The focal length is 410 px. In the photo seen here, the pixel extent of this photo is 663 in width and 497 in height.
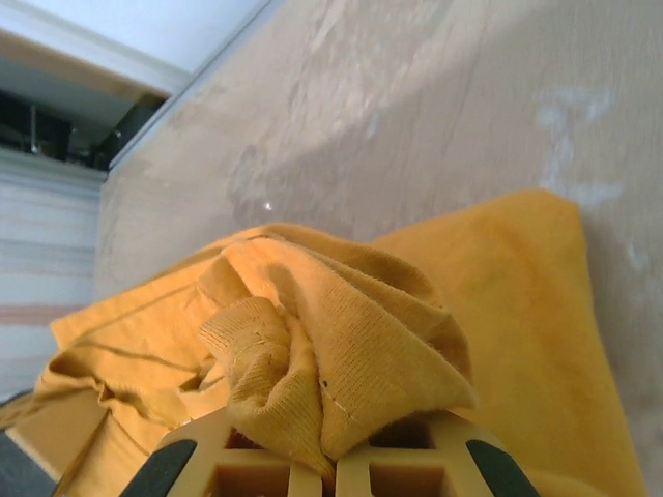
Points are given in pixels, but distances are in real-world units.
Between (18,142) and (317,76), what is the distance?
3847 mm

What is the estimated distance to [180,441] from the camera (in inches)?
2.50

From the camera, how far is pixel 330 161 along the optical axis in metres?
0.281

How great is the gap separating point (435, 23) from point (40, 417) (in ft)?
0.964

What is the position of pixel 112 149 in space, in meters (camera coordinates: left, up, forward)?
(1.891, 0.842, 3.537)

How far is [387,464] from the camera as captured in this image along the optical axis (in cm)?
6.1

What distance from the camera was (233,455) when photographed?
62 mm

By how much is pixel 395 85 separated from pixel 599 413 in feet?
0.642

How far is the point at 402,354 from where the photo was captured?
6.7cm

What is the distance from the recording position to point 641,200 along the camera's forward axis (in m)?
0.150

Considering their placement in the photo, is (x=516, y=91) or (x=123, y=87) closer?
(x=516, y=91)

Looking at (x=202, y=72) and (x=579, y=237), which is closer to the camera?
(x=579, y=237)

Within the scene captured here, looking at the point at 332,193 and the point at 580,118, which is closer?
the point at 580,118

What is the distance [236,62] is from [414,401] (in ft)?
1.342

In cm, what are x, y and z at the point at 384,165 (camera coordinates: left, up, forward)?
(-3.3, 4.8, 24.4)

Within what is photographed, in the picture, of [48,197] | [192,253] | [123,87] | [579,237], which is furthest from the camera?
[48,197]

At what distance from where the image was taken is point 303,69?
318 mm

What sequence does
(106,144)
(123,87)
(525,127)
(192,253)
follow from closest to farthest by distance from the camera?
(525,127)
(192,253)
(123,87)
(106,144)

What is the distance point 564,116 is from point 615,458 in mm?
132

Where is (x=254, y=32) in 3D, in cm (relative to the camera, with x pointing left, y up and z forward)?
(7.1, 20.2, 38.4)

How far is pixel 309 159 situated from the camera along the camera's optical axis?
298mm

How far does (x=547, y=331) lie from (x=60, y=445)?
0.229 metres

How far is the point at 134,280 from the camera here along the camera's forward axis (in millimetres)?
539
